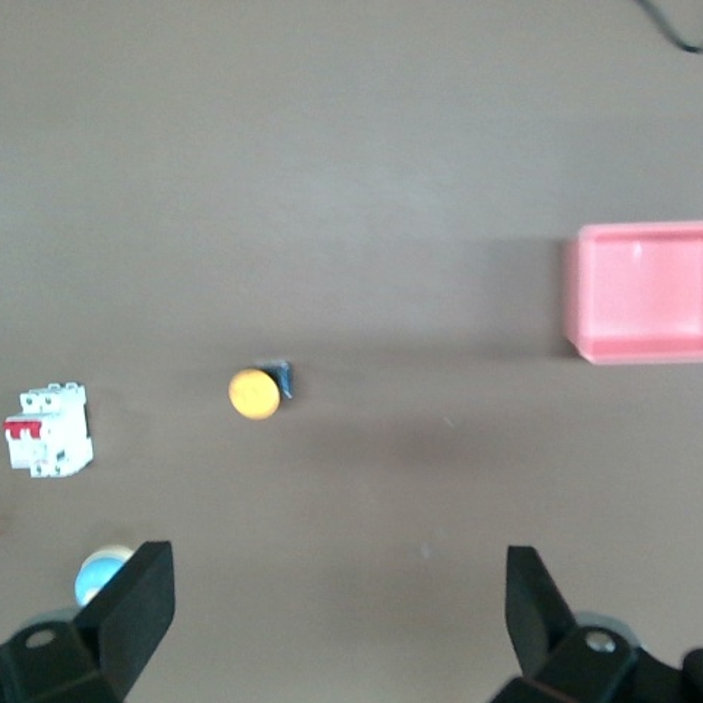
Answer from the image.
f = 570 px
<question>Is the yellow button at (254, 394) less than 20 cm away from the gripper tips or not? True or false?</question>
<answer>false</answer>
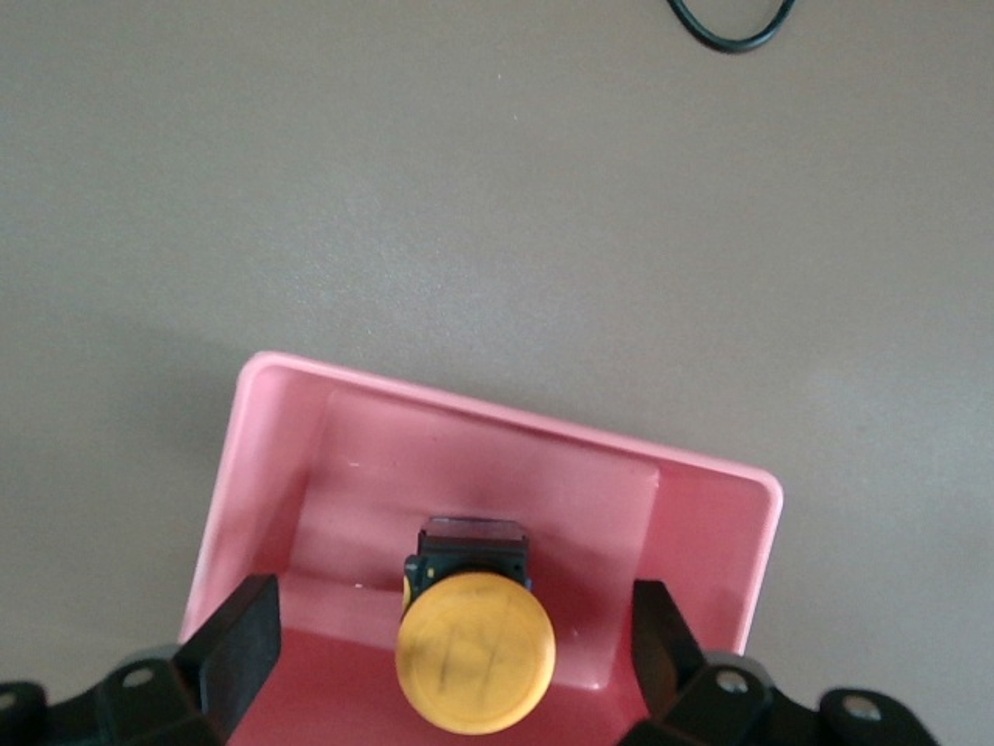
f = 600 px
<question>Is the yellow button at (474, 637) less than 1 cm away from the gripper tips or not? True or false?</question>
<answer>false</answer>
